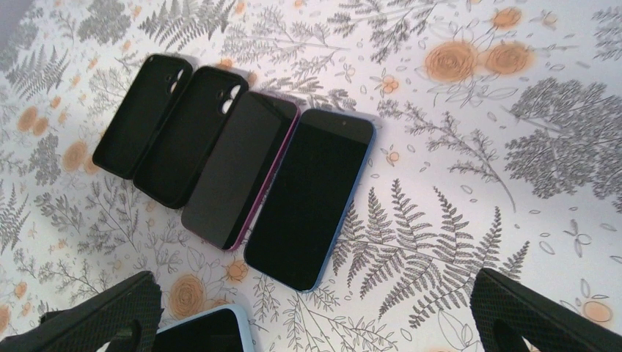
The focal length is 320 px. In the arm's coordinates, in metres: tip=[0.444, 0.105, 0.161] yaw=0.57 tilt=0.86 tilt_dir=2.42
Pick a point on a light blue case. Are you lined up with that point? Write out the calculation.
Light blue case: pixel (236, 308)
Where the gripper would land if lowered straight down: (383, 296)
Gap right in the image ≈ -0.118 m
Gap up in the image ≈ -0.009 m
Image right, in the arm's axes = (cos(yaw), sin(yaw)) = (cos(0.57), sin(0.57)) = (0.842, 0.540)
Image up, in the arm's axes = (-sin(yaw), cos(yaw)) = (-0.540, 0.842)
Move = gap right * image right + gap up * image up = -0.118 * (0.842, 0.540) + (-0.009) * (-0.540, 0.842) = (-0.094, -0.071) m
New position = tip + move = (0.444, 0.105) + (-0.094, -0.071) = (0.350, 0.034) m
Length of the move = sqrt((-0.094)^2 + (-0.071)^2) = 0.118 m
Lined up (within 0.02 m)? 0.118 >= 0.02, so no
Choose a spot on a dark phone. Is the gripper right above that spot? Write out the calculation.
Dark phone: pixel (296, 227)
Where the gripper would land if lowered straight down: (383, 296)
Gap right in the image ≈ -0.064 m
Gap up in the image ≈ 0.053 m
Image right, in the arm's axes = (cos(yaw), sin(yaw)) = (cos(0.57), sin(0.57)) = (0.842, 0.540)
Image up, in the arm's axes = (-sin(yaw), cos(yaw)) = (-0.540, 0.842)
Move = gap right * image right + gap up * image up = -0.064 * (0.842, 0.540) + 0.053 * (-0.540, 0.842) = (-0.083, 0.010) m
New position = tip + move = (0.444, 0.105) + (-0.083, 0.010) = (0.361, 0.115) m
Length of the move = sqrt((-0.083)^2 + 0.010^2) = 0.084 m
Lined up (within 0.02 m)? 0.084 >= 0.02, so no
